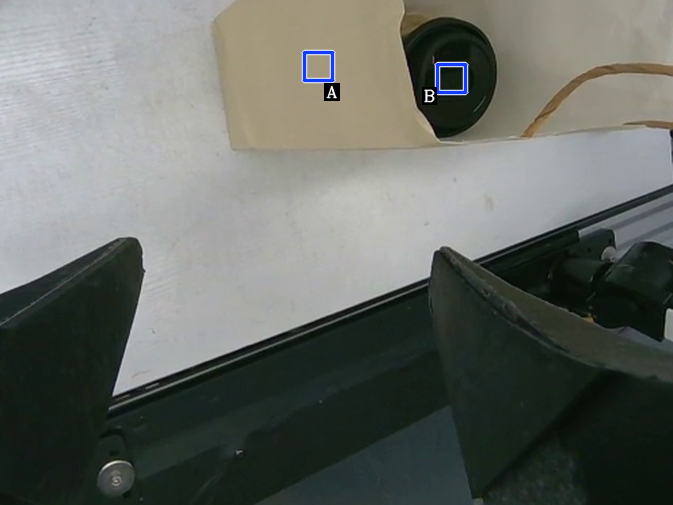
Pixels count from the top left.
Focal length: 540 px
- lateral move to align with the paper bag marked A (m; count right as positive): +0.012
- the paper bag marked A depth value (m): 0.282
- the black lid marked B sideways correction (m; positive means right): +0.113
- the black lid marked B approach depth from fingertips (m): 0.237
